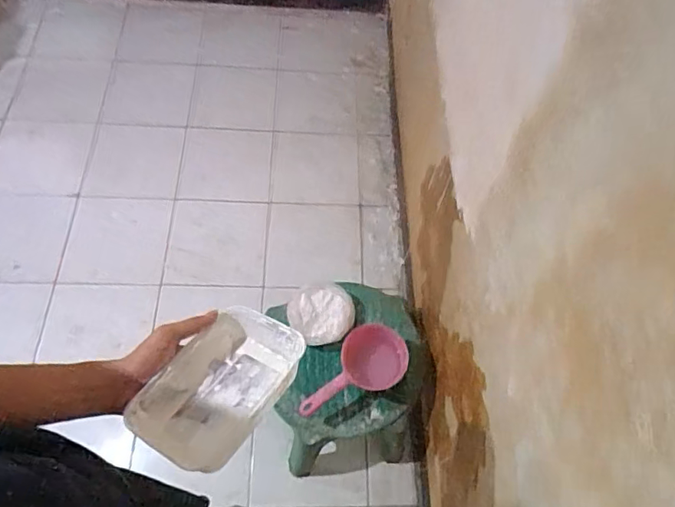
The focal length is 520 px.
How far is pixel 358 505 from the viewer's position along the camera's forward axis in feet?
4.32

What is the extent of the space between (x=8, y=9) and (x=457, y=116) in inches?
68.56

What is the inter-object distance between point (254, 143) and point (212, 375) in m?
1.34

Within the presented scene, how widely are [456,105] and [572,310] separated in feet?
3.43

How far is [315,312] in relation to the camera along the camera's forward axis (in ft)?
4.02

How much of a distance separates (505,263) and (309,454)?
2.643ft

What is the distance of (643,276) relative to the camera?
52.9 cm

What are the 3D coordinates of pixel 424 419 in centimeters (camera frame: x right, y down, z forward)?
(20.8, 39.4, 122.8)

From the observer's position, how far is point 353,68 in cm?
192.4

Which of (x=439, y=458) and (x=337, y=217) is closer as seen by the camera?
(x=439, y=458)

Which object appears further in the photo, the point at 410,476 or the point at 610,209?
the point at 410,476

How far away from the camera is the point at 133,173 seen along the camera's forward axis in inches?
67.94

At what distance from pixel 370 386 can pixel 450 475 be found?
0.900 feet

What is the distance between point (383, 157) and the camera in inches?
69.09

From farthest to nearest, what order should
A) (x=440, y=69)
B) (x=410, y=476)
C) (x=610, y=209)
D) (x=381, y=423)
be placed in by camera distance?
(x=440, y=69), (x=410, y=476), (x=381, y=423), (x=610, y=209)

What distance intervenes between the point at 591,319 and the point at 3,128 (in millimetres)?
1903

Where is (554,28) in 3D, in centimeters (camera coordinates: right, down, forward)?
(48.4, -49.9, 113.6)

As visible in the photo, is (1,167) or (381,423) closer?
(381,423)

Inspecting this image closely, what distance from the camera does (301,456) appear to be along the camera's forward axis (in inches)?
53.49

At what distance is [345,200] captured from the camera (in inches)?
67.08

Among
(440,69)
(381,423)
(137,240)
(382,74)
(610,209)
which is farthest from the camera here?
(382,74)

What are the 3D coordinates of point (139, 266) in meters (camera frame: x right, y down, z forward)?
(-0.597, 0.040, 1.585)

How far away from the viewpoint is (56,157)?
1742 mm
